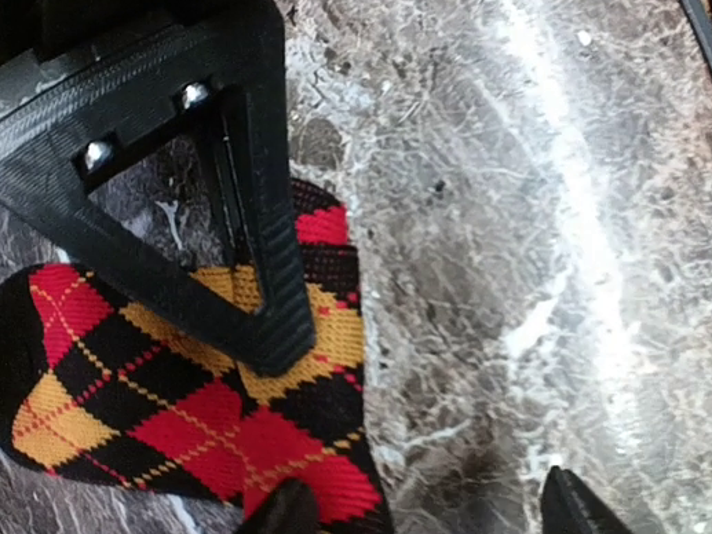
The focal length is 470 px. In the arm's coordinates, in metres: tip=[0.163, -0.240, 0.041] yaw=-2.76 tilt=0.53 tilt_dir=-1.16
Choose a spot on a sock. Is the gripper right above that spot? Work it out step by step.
Sock: pixel (106, 397)
Going straight down, the gripper lands at: (431, 454)
Gap right in the image ≈ -0.097 m
Gap up in the image ≈ 0.014 m
Image right, in the arm's axes = (cos(yaw), sin(yaw)) = (cos(-2.76), sin(-2.76)) = (-0.928, -0.372)
Image up, in the arm's axes = (-sin(yaw), cos(yaw)) = (0.372, -0.928)
Move = gap right * image right + gap up * image up = -0.097 * (-0.928, -0.372) + 0.014 * (0.372, -0.928) = (0.095, 0.023) m
Target = tip + move = (0.163, -0.240) + (0.095, 0.023) = (0.258, -0.217) m
Length of the move = sqrt(0.095^2 + 0.023^2) = 0.098 m
Lined up (within 0.02 m)? 0.098 >= 0.02, so no
